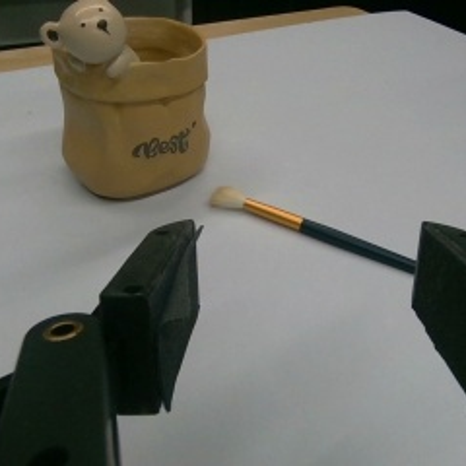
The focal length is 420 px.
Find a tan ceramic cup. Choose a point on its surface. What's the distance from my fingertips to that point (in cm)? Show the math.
Where the fingertips would meet: pixel (302, 261), depth ≈ 11.4 cm
Tan ceramic cup: pixel (136, 129), depth ≈ 21.5 cm
Forward = object depth - fingertip depth = 21.5 - 11.4 = 10.1 cm
Right of the fingertips ≈ -7.6 cm
Down from the fingertips ≈ -6.1 cm
Straight-line distance = √(forward² + right² + down²) = √(10.1² + (-7.6)² + (-6.1)²) = 14.0 cm
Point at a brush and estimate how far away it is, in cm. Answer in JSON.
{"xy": [228, 199], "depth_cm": 24.5}
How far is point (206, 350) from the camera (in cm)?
17.7
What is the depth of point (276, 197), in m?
0.26
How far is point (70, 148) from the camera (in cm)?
22.8
